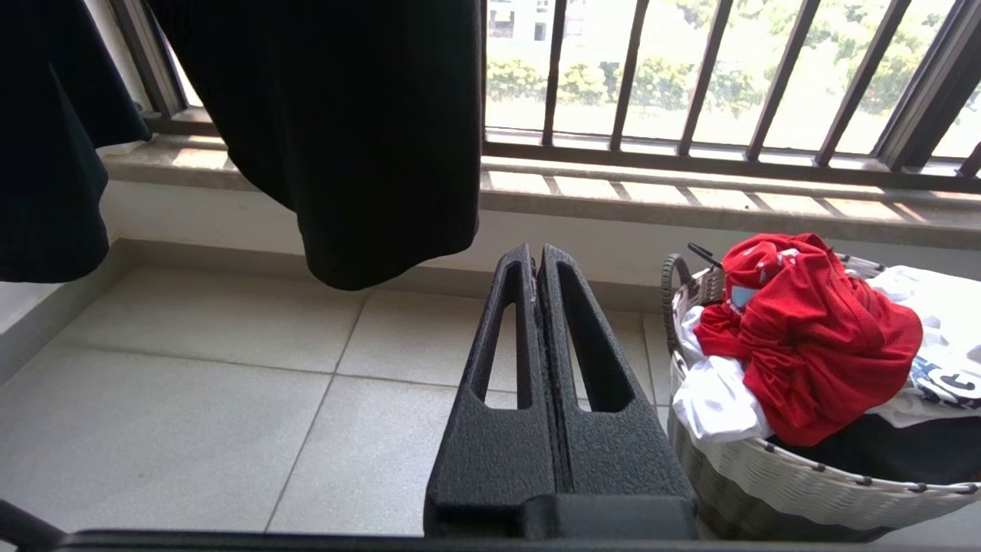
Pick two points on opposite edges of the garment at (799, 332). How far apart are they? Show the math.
Physical span ~ 16.7 cm
Opposite edges: (744, 382), (860, 280)
Span in pixels = sqrt((860 - 744)**2 + (382 - 280)**2) = 154 px
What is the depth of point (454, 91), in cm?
31.7
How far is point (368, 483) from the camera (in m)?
0.772
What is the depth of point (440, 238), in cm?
39.0
